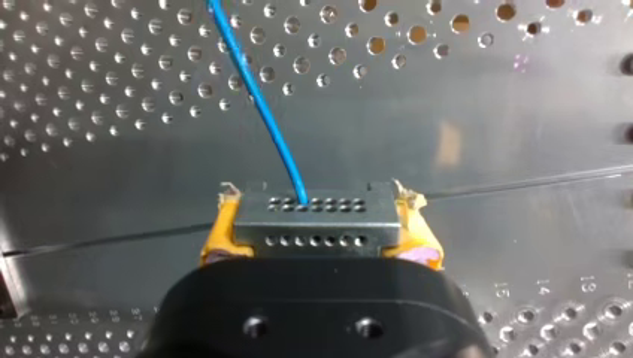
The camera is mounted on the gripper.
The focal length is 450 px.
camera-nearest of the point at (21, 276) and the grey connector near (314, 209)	the grey connector near (314, 209)
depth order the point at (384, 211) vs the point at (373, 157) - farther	the point at (373, 157)
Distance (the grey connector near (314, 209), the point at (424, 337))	5.3 cm
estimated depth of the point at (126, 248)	32.6 cm
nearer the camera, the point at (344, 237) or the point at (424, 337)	the point at (424, 337)
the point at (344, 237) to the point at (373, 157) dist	14.8 cm
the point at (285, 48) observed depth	25.6 cm
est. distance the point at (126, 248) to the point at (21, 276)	11.2 cm
